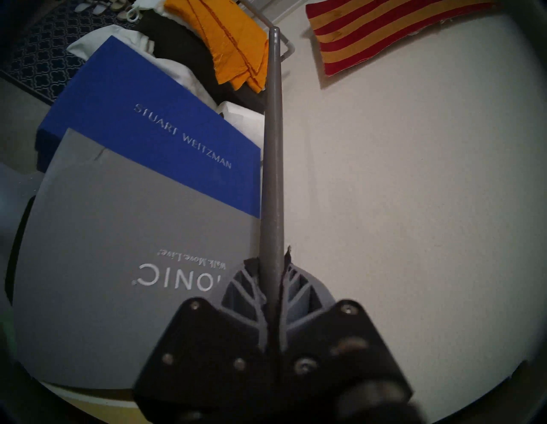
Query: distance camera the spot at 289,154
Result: Approximately 44.0 cm
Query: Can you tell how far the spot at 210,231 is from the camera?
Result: Approximately 22.1 cm
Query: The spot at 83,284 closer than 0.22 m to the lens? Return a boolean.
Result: True
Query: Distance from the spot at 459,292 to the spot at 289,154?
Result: Approximately 36.5 cm
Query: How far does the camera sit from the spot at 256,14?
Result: Approximately 40.3 cm
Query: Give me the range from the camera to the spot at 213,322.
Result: Approximately 6.9 cm
